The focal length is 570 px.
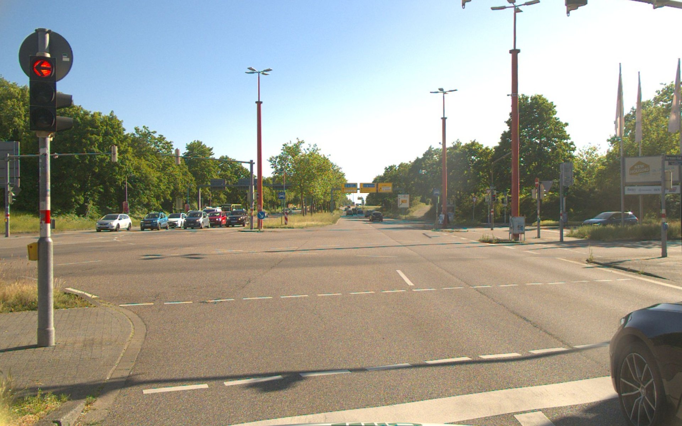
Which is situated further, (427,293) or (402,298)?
(427,293)

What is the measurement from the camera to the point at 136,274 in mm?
14080

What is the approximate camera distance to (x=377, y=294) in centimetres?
1098

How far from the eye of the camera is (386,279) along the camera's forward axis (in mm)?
13267

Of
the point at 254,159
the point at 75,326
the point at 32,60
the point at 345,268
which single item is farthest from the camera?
the point at 254,159

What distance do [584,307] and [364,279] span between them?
16.8ft

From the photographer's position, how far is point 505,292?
36.9 feet

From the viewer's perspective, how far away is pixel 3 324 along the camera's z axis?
318 inches

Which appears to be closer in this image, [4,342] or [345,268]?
[4,342]

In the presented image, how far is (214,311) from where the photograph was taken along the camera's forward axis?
29.5 feet

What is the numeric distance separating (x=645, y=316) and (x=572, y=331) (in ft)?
12.5

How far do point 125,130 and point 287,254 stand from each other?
5725 centimetres

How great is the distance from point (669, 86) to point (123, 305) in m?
40.0

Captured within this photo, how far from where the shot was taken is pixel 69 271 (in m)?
14.9

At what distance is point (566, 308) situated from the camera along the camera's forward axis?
9.53m

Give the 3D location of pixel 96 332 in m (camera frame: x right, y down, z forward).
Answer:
(-3.26, 1.52, 7.45)

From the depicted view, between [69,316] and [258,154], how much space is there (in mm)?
39924

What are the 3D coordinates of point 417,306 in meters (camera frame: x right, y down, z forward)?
(1.18, 1.54, 9.53)

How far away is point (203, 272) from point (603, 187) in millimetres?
65562

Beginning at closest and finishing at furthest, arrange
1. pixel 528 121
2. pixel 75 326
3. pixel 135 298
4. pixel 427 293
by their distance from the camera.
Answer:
pixel 75 326 → pixel 135 298 → pixel 427 293 → pixel 528 121

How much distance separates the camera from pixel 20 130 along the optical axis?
74.1 metres

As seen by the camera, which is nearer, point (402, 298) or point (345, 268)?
point (402, 298)

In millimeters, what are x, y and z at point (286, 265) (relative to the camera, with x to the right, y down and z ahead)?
(-1713, 1516, 16350)
